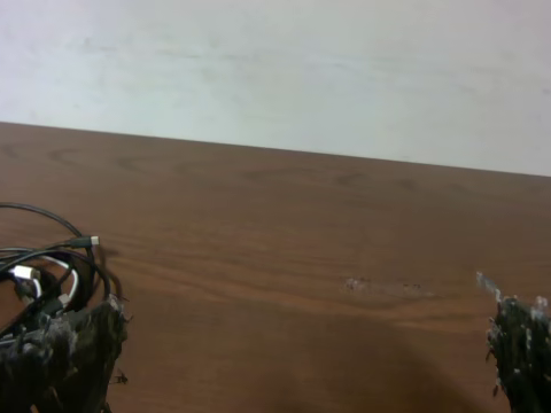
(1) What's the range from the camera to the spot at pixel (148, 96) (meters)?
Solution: ~0.627 meters
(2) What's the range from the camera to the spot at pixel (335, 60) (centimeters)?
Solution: ~54.3 centimeters
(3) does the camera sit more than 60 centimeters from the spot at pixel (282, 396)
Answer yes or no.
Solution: no
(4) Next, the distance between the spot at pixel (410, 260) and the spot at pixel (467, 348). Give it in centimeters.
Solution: ~11.0 centimeters
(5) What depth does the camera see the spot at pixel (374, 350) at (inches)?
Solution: ~11.5 inches
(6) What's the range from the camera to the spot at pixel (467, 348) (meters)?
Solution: ~0.291 meters
